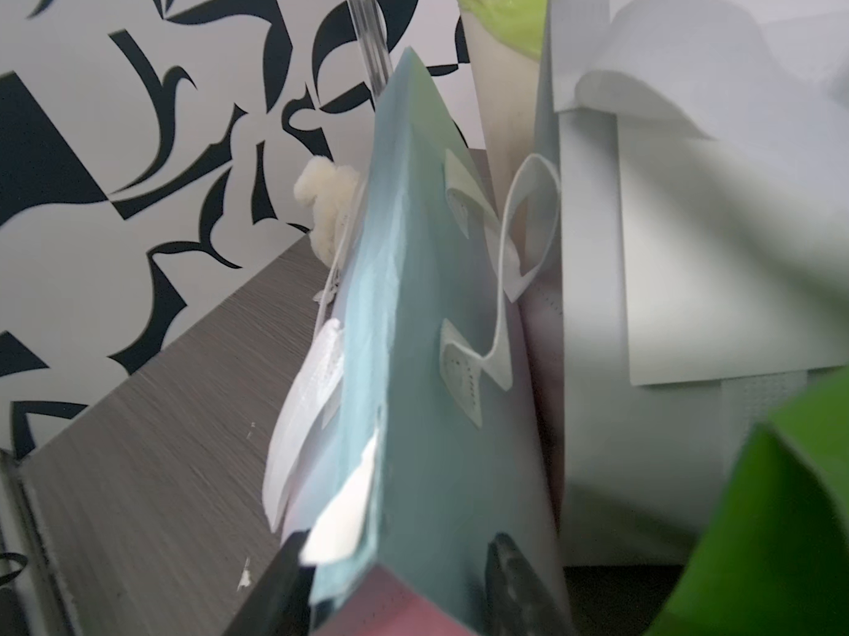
gripper pushed 1000 mm where it points... still short of the cream plush toy @ 325,186?
Options: No | Yes
Answer:
No
The cream plush toy @ 325,186 is the target. How far do I shift sideways and vertically to align?
Options: right by 105 mm, up by 0 mm | left by 105 mm, up by 0 mm
Answer:
left by 105 mm, up by 0 mm
